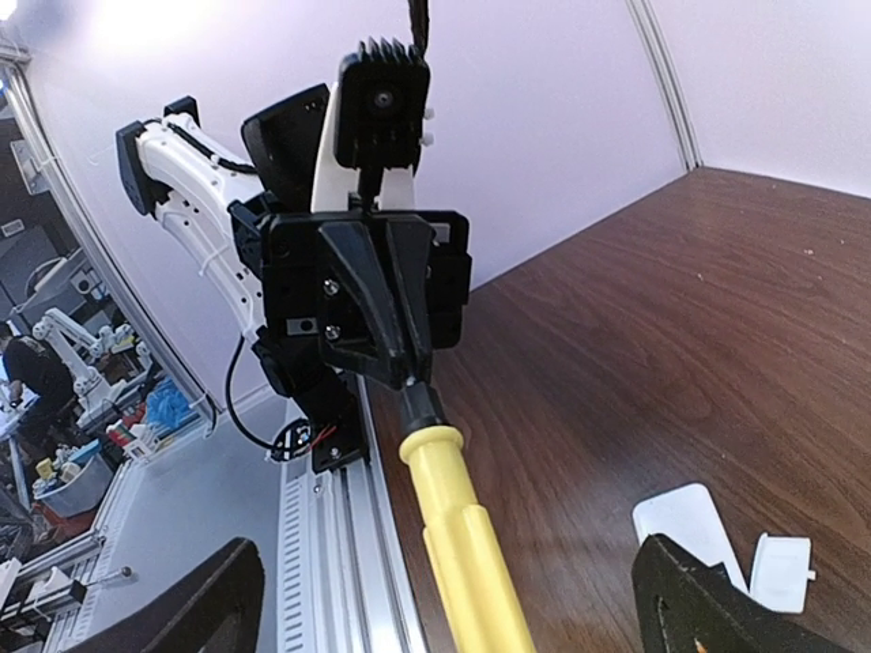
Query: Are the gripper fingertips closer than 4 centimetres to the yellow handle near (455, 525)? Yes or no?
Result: yes
